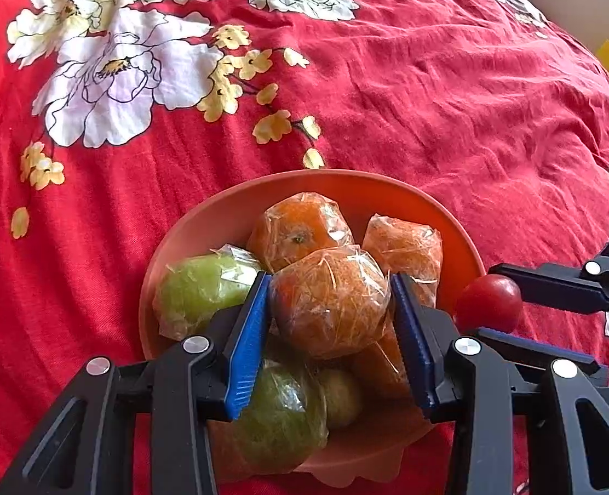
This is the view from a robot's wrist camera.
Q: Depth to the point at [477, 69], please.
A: 23.0 centimetres
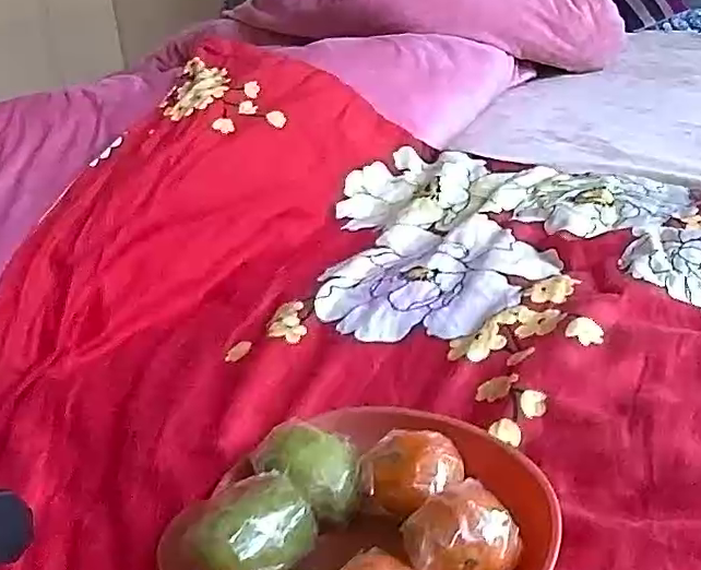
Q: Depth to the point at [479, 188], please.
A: 56.8 centimetres
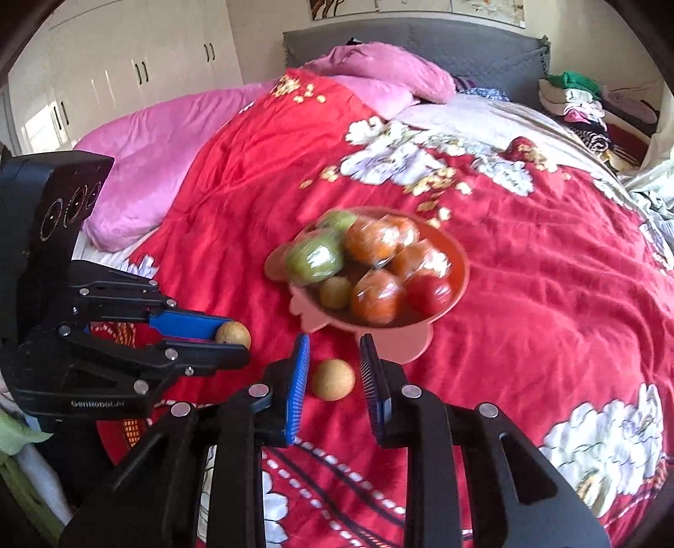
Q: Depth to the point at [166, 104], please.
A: 35.3 centimetres
